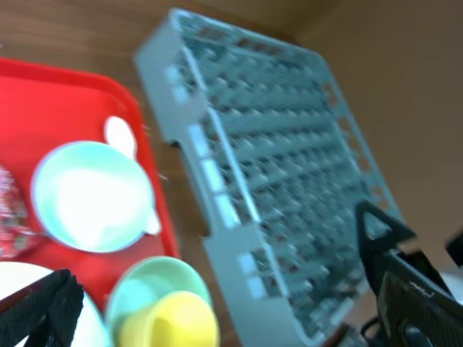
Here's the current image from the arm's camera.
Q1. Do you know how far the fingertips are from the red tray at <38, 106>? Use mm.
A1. 364 millimetres.

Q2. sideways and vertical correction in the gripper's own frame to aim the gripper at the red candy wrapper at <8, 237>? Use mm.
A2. 199 millimetres to the left, 101 millimetres down.

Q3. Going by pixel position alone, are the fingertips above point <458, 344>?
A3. Yes.

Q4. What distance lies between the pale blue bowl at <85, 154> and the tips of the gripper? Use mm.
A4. 295 millimetres.

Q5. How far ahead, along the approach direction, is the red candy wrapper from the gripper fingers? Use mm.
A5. 153 millimetres.

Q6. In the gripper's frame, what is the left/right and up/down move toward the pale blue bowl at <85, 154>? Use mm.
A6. 157 millimetres to the left, 58 millimetres down.

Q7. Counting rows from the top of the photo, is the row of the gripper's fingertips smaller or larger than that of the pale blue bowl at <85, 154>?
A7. Larger.

